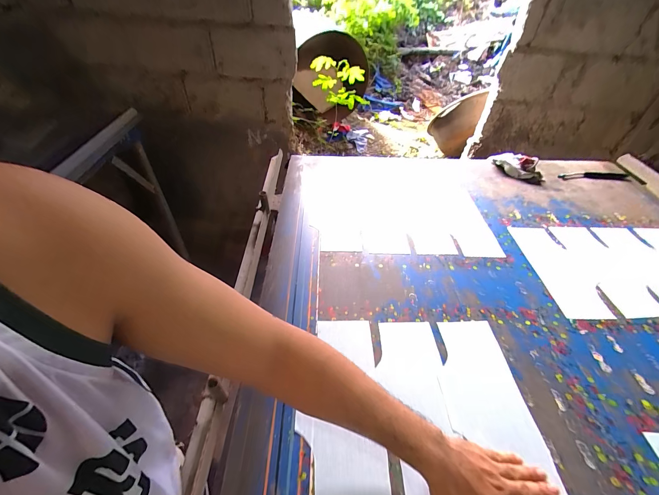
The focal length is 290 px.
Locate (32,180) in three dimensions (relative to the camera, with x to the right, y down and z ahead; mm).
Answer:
(-197, -45, 193)

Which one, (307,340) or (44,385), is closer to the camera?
(44,385)

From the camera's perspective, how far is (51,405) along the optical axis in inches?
6.95

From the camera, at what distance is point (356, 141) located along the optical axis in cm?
210.6

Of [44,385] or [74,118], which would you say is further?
[74,118]

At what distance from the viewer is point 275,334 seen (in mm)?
331

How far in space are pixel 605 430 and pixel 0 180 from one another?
770 mm

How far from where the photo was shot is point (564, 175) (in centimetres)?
104.7

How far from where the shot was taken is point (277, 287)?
64.2 cm

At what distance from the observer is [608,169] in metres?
1.119

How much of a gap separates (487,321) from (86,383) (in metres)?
0.629

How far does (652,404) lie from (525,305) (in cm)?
23.0

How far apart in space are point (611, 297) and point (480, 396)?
0.444 m

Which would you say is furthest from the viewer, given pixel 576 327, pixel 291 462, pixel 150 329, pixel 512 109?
pixel 512 109

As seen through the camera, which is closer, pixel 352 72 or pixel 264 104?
pixel 264 104

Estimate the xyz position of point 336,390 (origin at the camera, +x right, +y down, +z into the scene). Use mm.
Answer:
(8, 169, 345)

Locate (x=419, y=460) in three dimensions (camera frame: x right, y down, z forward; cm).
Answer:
(11.0, 25.9, 35.3)

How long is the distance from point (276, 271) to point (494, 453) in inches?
19.75

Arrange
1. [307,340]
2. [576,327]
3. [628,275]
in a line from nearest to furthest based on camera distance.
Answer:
[307,340] → [576,327] → [628,275]

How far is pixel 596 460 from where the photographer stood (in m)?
0.429

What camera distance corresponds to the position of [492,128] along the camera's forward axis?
1647 millimetres

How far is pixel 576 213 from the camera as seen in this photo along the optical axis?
2.922 ft

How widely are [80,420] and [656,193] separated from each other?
1592 millimetres
